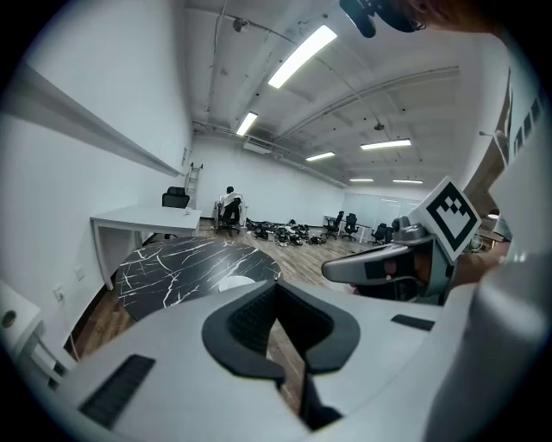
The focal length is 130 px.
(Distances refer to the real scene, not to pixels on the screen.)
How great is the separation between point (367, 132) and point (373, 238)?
418.8 centimetres

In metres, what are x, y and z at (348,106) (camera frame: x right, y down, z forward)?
(1.710, -2.594, 2.264)

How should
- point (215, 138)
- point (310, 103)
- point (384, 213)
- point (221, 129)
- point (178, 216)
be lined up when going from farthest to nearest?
1. point (384, 213)
2. point (215, 138)
3. point (221, 129)
4. point (310, 103)
5. point (178, 216)

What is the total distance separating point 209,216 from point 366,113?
17.864 feet

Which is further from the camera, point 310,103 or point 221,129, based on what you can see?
point 221,129

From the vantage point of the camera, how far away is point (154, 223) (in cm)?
84.3

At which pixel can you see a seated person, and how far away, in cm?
[228,203], 292.8 cm

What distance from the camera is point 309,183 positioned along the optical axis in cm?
569.6

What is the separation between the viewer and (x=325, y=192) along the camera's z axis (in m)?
6.16

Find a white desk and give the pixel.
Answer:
(141, 215)

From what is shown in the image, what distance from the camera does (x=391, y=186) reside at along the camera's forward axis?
474.2 centimetres

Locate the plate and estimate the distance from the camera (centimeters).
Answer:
[233,282], 48.3 centimeters

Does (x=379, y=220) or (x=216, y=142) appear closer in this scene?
(x=216, y=142)

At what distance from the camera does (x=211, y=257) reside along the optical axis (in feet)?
2.14

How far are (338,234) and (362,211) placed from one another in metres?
1.81

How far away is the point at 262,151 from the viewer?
4380 mm

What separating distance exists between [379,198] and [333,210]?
7.597ft

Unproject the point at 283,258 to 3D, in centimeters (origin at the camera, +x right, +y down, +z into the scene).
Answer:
(16.3, 80.2, 245.7)

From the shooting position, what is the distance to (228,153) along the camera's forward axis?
4.17m

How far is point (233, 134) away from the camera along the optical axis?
12.069ft
